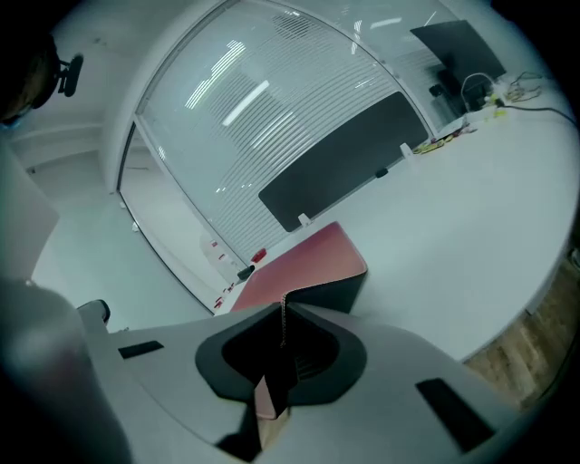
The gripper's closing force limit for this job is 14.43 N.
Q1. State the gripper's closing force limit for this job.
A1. The closing force limit is 14.43 N.

Q2. I need to know which is nearer the camera, the spot at (275, 219) or the spot seen at (300, 265).
A2. spot seen at (300, 265)

Q3. Of the spot at (266, 115) and the spot at (387, 140), is the latter farther from the camera?
A3. No.

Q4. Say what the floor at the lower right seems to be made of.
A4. The floor seems to be made of wood or a wood-look material.

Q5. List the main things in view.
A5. White table, reddish folded item, dark panels, cables, window with blinds, gripper

Q6. How far is the spot at (406, 264) from where the picture was taken? Measure in centimetres. Just the number.
A6. 14.1

Q7. What distance is the spot at (191, 319) from the camera at? Measure in centimetres. Just the number.
A7. 104.2

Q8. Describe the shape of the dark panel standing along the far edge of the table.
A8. A long rectangle with rounded corners

